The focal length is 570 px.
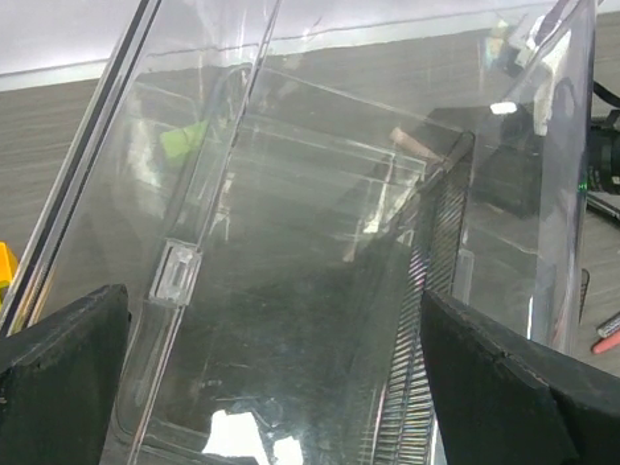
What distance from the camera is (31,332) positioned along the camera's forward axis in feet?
0.350

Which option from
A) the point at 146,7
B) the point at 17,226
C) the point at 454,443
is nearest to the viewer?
the point at 454,443

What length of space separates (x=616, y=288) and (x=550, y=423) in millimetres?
530

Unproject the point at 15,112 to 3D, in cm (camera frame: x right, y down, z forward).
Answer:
(-26.7, -10.8, 50.1)

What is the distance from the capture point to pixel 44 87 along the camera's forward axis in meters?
0.515

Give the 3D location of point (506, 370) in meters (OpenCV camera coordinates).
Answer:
(0.032, 0.022, 0.094)

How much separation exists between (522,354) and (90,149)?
128 mm

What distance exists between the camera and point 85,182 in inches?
6.43

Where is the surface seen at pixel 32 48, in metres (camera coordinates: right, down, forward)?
(-0.253, -0.168, 0.504)

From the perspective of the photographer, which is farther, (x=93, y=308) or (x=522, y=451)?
(x=93, y=308)

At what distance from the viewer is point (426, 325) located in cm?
14.5

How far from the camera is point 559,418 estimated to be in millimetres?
77

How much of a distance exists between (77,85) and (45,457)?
49.1 cm

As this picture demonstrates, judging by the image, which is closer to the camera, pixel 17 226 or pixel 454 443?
pixel 454 443

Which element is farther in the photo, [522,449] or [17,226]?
[17,226]

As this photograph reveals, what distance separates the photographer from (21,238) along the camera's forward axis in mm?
466

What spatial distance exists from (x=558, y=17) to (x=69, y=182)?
20.0 centimetres

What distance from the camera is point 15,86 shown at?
51.1cm

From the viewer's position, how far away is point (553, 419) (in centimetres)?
7.9

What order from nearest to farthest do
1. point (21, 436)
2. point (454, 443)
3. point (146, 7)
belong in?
1. point (21, 436)
2. point (454, 443)
3. point (146, 7)

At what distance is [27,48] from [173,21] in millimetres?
388

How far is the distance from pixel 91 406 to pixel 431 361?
79 mm

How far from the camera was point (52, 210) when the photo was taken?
0.157m
